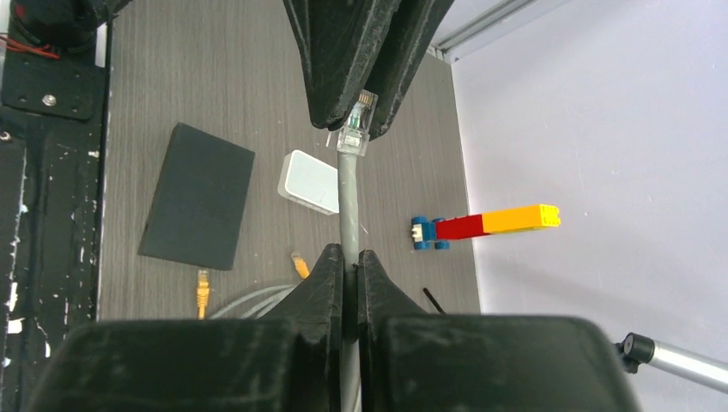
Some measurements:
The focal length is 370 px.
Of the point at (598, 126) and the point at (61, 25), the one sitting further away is the point at (598, 126).
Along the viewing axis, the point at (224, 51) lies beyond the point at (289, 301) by 43.0 cm.
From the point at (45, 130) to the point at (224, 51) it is 24.3 cm.
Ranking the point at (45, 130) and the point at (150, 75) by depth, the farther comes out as the point at (150, 75).
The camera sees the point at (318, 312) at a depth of 8.1 cm.
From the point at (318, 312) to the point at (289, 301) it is 1.1 cm.
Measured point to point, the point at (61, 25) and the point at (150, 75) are 11.5 cm apart.
